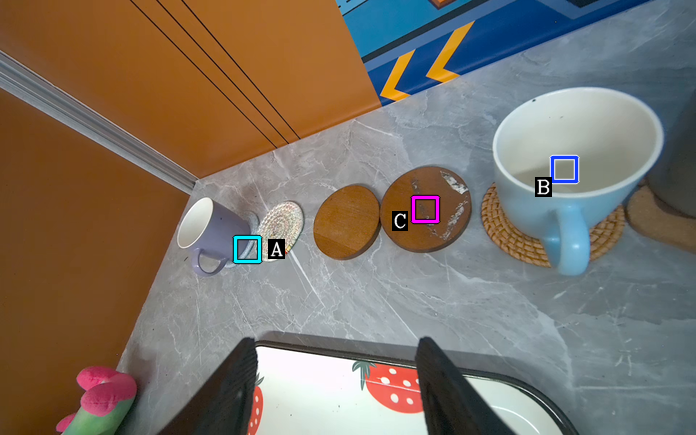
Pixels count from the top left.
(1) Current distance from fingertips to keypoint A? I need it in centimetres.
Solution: 39.0 centimetres
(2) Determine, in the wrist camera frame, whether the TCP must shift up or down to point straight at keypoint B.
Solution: up
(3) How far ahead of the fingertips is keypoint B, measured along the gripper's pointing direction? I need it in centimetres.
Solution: 14.7 centimetres
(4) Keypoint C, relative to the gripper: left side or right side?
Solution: right
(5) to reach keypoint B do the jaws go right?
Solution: yes
